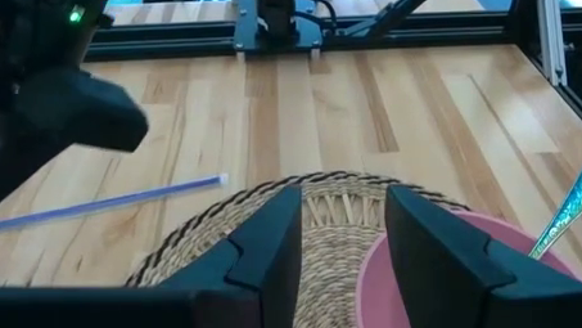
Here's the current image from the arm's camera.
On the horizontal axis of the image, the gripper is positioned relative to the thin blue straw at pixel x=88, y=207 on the right.
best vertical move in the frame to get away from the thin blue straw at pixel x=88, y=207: up
